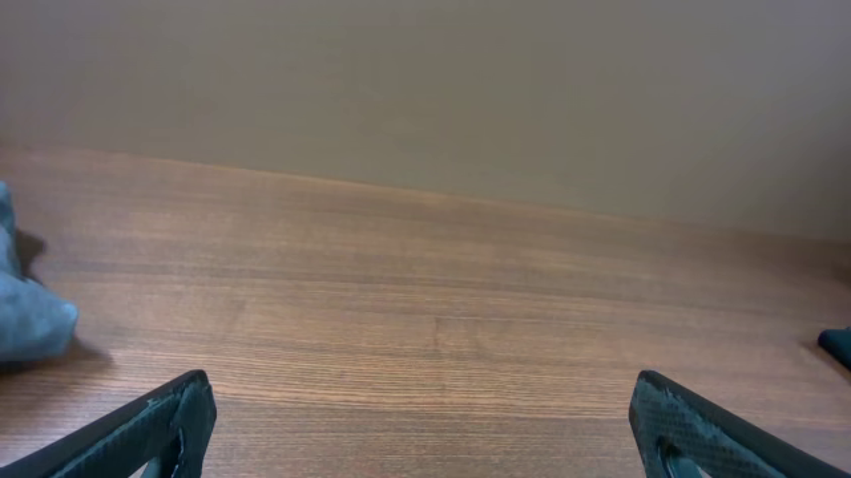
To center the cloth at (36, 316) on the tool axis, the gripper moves 22.5 cm to the left and 7.6 cm down.
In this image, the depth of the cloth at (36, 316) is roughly 24.6 cm.
